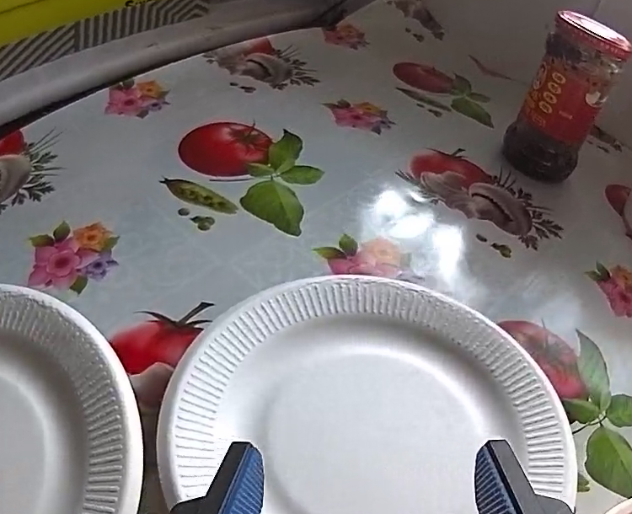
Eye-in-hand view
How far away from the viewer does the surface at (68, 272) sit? roughly 26.0 cm
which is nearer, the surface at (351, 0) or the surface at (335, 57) the surface at (335, 57)
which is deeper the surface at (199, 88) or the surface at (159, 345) the surface at (199, 88)
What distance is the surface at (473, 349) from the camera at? roughly 24.2 cm
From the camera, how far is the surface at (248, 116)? roughly 39.1 cm
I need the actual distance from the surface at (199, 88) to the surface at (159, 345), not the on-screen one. roughly 25.9 cm
